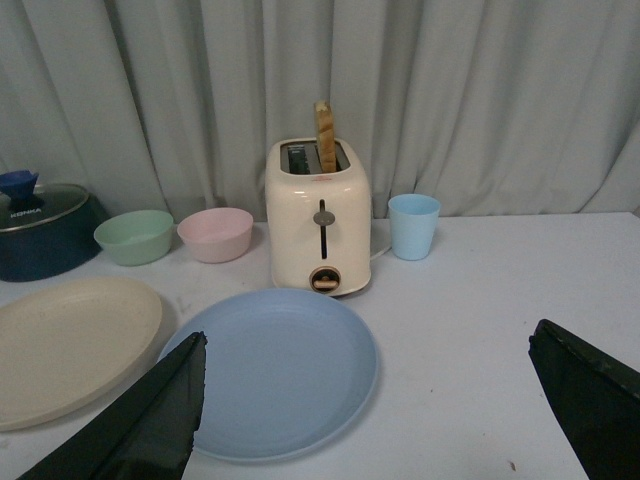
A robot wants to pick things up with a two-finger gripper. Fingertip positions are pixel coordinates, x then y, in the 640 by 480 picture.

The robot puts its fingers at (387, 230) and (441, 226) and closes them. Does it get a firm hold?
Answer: Yes

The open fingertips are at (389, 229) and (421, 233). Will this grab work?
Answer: No

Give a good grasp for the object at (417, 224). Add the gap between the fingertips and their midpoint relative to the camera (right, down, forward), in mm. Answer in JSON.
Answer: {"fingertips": [[382, 226], [440, 233]], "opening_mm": 84, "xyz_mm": [134, -22, 589]}

